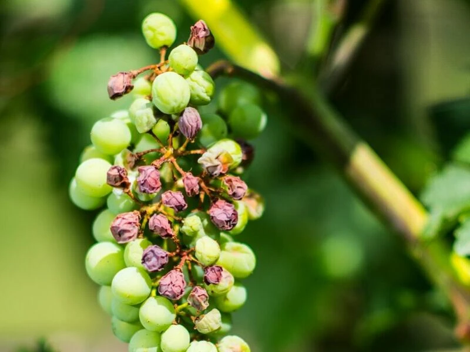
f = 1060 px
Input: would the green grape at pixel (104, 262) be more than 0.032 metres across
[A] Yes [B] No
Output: [B] No
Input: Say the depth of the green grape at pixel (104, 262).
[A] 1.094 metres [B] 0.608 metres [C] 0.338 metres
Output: [C] 0.338 metres
